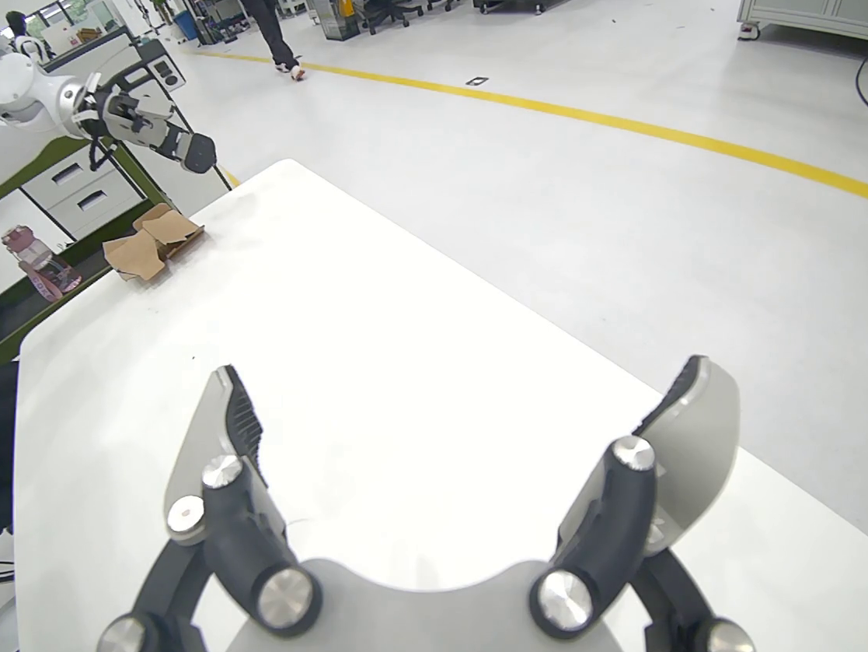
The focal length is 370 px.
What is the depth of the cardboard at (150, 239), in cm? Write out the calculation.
True size ≈ 13.9 cm
Edge pixels: (117, 271), (179, 212)
Size in the image = √((179 − 117)² + (271 − 212)²) = 86 px
Distance from the camera = focal length × true size ÷ size in the image = 370 × 13.9 ÷ 86 = 59.8 cm
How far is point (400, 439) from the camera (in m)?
0.336
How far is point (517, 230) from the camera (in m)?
1.408
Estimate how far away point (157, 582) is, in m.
0.066
